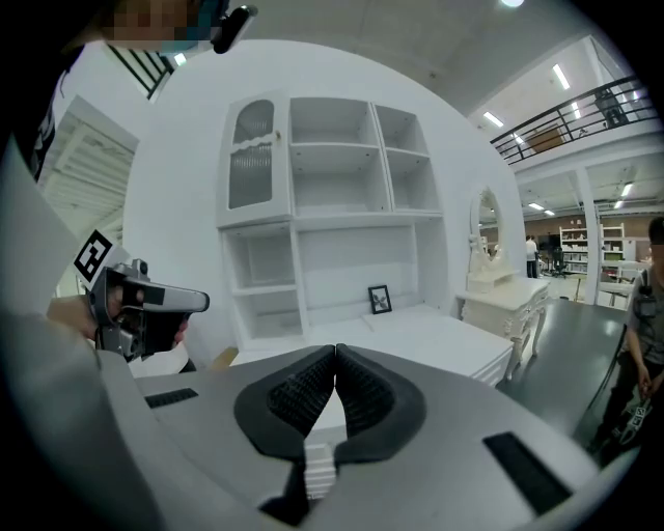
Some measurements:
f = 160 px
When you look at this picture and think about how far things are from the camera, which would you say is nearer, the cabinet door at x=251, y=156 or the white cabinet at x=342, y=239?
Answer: The cabinet door
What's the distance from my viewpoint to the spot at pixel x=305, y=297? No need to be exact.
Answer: 33 in
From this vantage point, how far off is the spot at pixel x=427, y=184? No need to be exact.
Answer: 28 in
